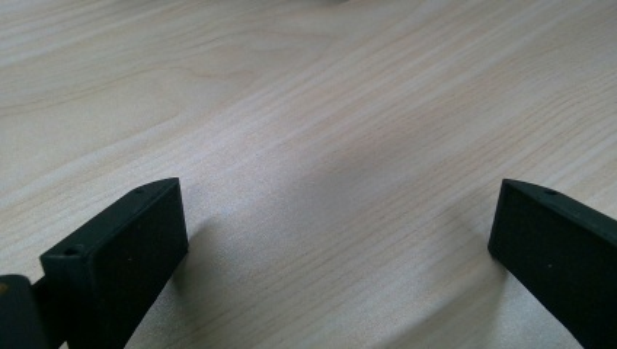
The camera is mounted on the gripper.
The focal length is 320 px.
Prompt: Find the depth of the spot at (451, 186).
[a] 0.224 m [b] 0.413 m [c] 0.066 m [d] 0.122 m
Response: [d] 0.122 m

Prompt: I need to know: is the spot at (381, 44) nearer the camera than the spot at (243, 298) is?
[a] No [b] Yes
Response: [a] No

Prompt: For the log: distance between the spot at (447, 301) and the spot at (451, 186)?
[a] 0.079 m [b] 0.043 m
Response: [b] 0.043 m

